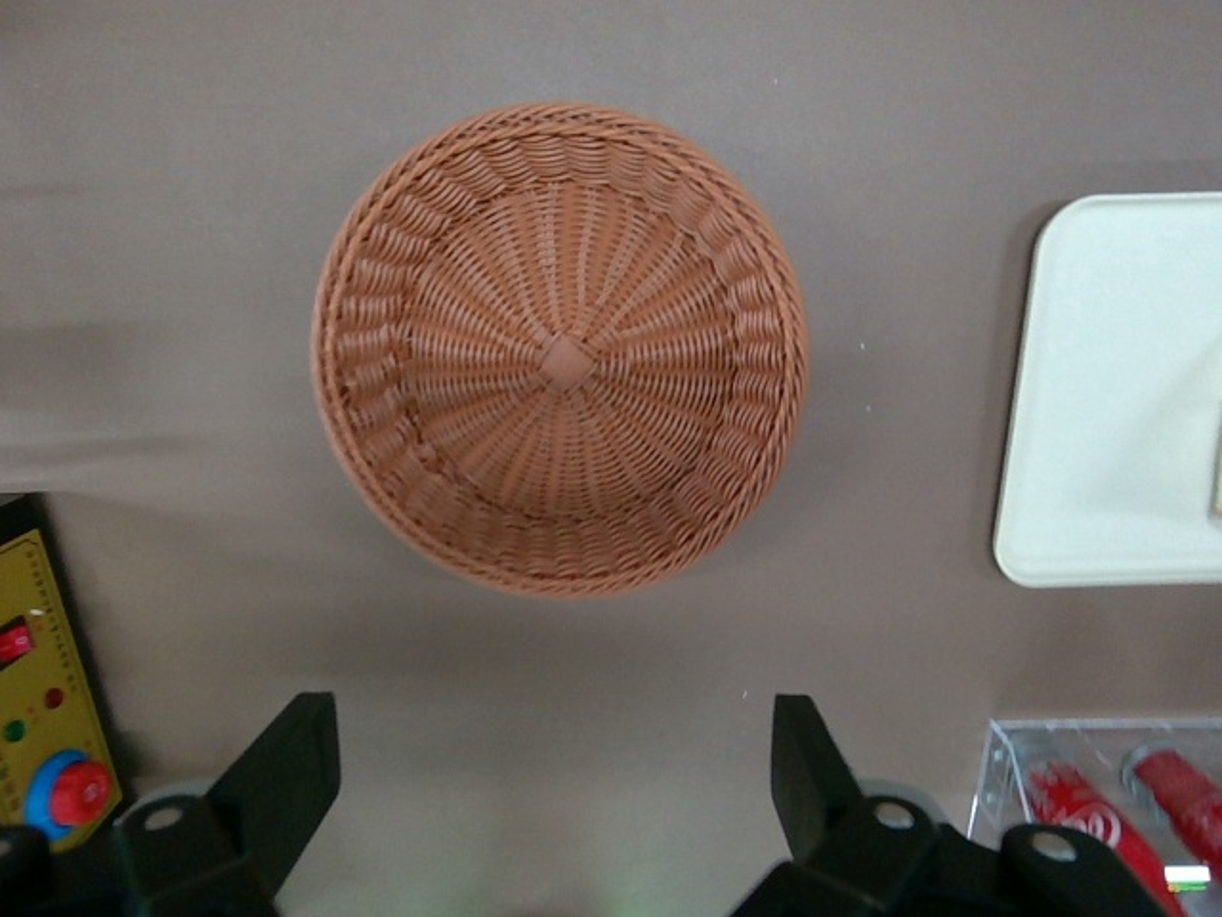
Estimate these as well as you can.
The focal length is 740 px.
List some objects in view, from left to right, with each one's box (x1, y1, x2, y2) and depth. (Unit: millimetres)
yellow control box: [0, 497, 122, 852], 503 mm
round brown wicker basket: [313, 105, 806, 596], 476 mm
clear plastic container: [968, 718, 1222, 917], 587 mm
white plastic tray: [995, 193, 1222, 586], 514 mm
red soda can: [1025, 760, 1186, 917], 523 mm

